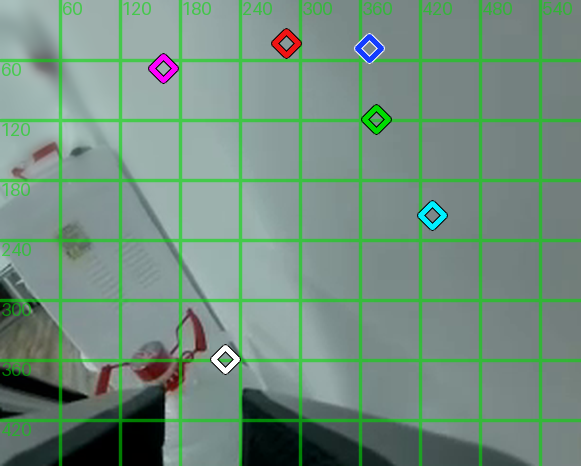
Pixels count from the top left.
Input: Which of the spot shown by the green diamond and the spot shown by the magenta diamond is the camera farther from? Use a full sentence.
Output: Depth comparison of the spot shown by the green diamond and the spot shown by the magenta diamond: the farther is the spot shown by the magenta diamond.
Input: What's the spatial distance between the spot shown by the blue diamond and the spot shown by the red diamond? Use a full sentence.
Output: The spot shown by the blue diamond and the spot shown by the red diamond are 0.055 m apart.
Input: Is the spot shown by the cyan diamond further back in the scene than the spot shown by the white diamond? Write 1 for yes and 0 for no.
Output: 0
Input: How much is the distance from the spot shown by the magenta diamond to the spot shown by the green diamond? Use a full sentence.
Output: Taking depth into account, the spot shown by the magenta diamond and the spot shown by the green diamond are 0.218 m apart.
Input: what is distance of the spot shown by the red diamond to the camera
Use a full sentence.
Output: The depth of the spot shown by the red diamond is 0.174 m.
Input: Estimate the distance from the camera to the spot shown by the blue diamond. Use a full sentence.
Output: From the viewpoint of this photo, the spot shown by the blue diamond is 0.149 m away.
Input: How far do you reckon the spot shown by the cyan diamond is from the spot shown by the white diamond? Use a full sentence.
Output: Measured point to point, the spot shown by the cyan diamond and the spot shown by the white diamond are 0.399 m apart.
